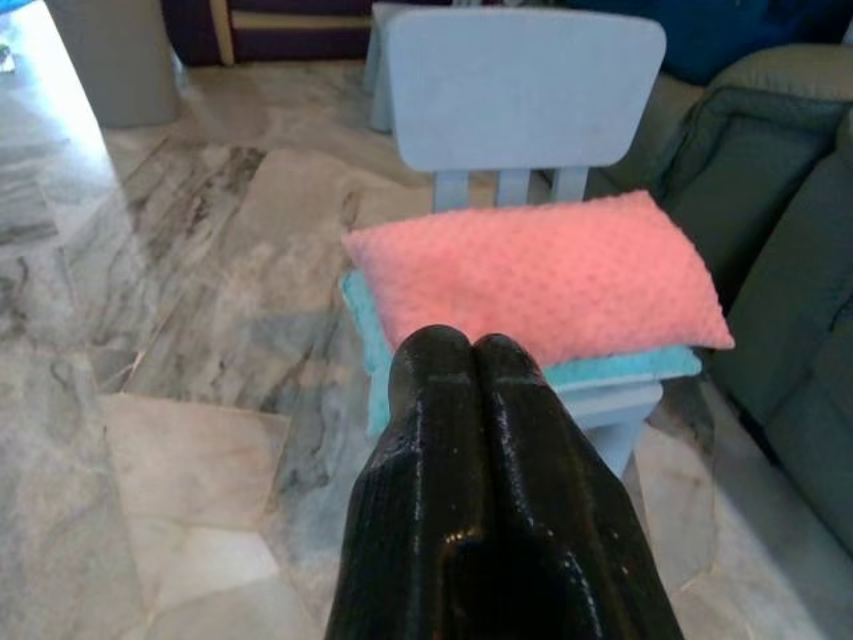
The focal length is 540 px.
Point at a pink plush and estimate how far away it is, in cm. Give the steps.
Position in the image: (593, 279)
Edges: (376, 299), (704, 267)
Span in pixels = √((704 - 376)² + (299 - 267)²) = 330 px
True span ≈ 41.3 cm
Depth = focal length × true span / span in pixels = 540 × 41.3 / 330 = 67.6 cm
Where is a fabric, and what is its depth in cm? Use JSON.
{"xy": [664, 363], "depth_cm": 69.0}
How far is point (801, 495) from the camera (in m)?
0.955
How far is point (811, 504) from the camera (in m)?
0.894
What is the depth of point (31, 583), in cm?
75.0
